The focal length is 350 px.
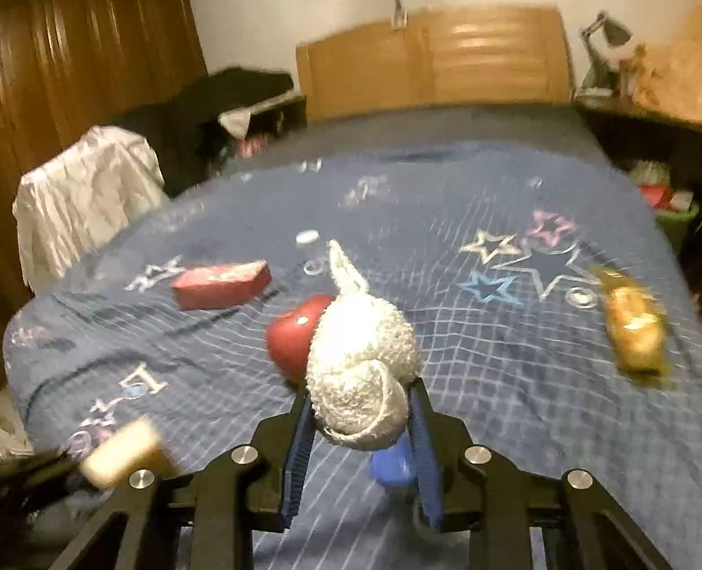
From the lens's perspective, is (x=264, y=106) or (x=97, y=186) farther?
(x=264, y=106)

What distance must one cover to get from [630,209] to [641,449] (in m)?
0.43

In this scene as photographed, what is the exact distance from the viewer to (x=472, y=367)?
24.6cm

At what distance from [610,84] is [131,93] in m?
2.71

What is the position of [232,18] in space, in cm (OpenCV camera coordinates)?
(-84.7, -189.0, 182.1)

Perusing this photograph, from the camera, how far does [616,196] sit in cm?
44.4

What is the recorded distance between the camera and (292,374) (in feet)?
0.87

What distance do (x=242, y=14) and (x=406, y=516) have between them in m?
2.69

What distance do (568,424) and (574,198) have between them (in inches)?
16.02

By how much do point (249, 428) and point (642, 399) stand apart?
302mm

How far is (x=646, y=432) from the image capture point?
15.0 centimetres

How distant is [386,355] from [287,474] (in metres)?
0.05

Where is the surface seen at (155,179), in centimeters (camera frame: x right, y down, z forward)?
(-97.5, -53.2, 148.8)

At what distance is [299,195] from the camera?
787 millimetres

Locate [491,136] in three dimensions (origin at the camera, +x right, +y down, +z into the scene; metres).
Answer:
(0.431, -0.464, 0.950)

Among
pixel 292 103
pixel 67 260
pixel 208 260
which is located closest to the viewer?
pixel 208 260

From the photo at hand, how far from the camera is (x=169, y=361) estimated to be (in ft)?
1.17

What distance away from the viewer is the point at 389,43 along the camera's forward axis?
1550 mm

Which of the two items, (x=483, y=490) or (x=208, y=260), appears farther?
(x=208, y=260)

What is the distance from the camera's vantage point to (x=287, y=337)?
0.26 metres

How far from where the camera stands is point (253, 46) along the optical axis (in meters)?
1.91

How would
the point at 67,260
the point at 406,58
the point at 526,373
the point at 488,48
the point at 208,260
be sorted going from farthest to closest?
the point at 406,58
the point at 488,48
the point at 67,260
the point at 208,260
the point at 526,373

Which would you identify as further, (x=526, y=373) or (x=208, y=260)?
(x=208, y=260)
